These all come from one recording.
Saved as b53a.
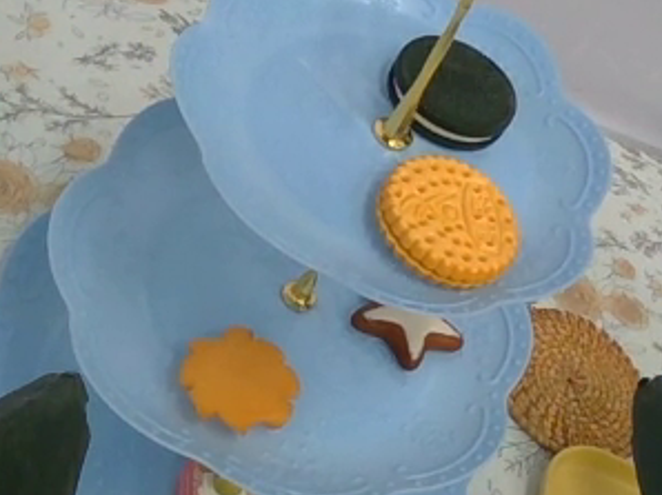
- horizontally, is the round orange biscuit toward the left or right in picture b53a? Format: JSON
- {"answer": "right"}
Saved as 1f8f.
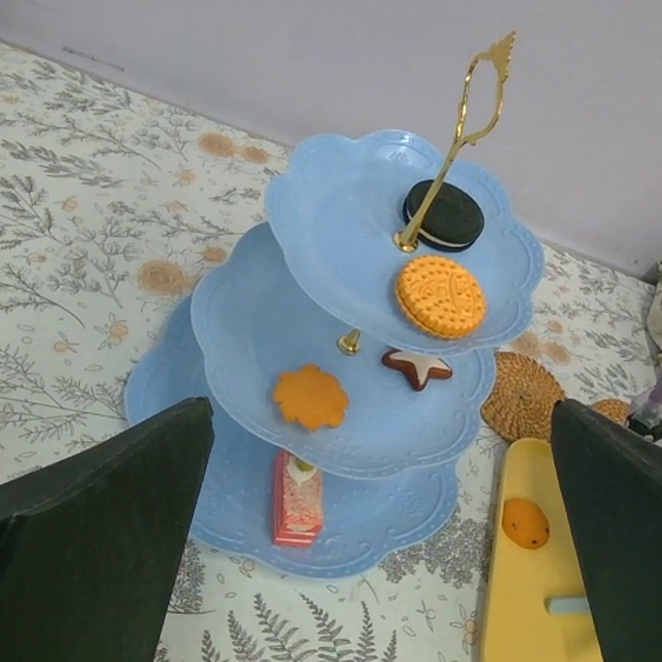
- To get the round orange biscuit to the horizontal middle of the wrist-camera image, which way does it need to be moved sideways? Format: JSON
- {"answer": "left"}
